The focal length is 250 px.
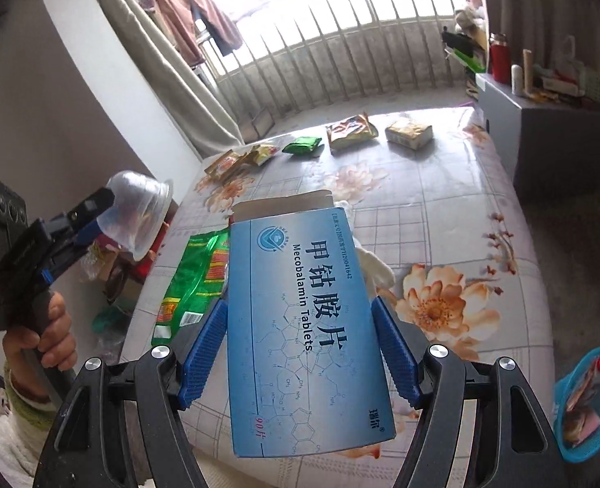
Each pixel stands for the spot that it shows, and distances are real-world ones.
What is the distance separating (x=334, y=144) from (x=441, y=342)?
37.7 centimetres

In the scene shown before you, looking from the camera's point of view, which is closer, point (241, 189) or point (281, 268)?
point (281, 268)

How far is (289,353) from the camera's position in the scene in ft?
0.316

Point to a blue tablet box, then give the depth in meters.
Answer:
[301,321], 0.104 meters

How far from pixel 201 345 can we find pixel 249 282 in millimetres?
42

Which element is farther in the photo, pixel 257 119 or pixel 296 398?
pixel 257 119

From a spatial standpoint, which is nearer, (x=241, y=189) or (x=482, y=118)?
(x=241, y=189)

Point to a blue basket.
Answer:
(587, 404)

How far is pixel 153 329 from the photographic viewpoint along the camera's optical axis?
1.122 feet

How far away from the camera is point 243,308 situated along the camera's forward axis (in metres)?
0.110

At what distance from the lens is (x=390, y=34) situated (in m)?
1.261

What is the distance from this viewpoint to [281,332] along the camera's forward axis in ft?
0.335

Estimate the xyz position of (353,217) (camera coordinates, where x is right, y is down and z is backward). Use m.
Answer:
(0.070, -0.035, -0.326)

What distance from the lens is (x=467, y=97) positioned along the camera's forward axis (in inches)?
48.93

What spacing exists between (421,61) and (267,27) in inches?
47.33

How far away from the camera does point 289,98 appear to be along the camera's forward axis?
191.8cm

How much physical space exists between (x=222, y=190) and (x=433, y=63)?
1885 millimetres

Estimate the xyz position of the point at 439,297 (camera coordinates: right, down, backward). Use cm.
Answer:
(13.5, 5.2, -21.4)

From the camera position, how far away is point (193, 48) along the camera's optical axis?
108.8cm
